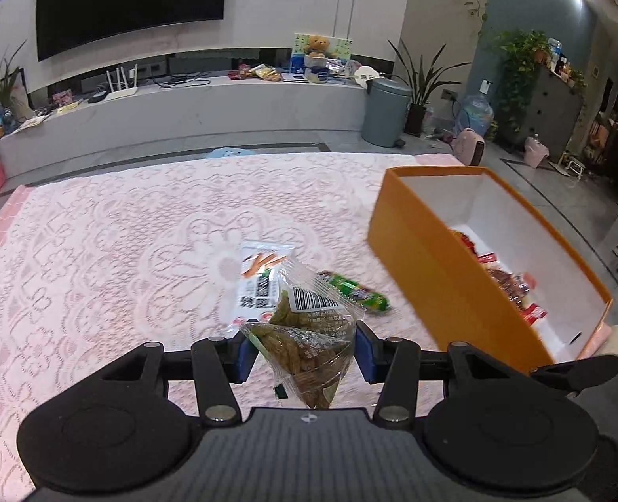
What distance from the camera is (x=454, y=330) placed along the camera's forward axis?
272 mm

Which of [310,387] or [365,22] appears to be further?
[365,22]

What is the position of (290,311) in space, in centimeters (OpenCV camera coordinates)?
(-0.9, 3.0, 14.5)

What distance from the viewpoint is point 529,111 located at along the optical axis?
6.046 feet

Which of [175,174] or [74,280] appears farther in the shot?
[175,174]

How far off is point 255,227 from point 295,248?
68mm

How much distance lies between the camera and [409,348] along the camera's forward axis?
0.318 feet

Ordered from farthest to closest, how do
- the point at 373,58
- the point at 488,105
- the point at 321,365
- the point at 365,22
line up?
the point at 488,105 > the point at 373,58 > the point at 365,22 > the point at 321,365

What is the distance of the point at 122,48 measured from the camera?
1.184 m

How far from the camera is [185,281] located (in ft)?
1.076

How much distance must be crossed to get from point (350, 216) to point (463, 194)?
0.191 metres

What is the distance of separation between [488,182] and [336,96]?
1.425m

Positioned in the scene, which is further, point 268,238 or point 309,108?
point 309,108

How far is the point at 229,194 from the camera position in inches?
18.18

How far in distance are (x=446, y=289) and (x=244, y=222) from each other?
11.14 inches

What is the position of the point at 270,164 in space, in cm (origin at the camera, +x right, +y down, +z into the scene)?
(-7.2, -16.3, 54.0)

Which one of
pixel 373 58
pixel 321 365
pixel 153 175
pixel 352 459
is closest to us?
pixel 352 459

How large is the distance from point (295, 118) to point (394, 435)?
5.857ft

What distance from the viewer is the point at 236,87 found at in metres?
1.411

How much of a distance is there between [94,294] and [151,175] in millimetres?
275

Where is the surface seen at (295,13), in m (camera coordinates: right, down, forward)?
(-0.079, -1.429, 1.353)

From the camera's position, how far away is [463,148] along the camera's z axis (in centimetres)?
162.8

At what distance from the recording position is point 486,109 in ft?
6.064
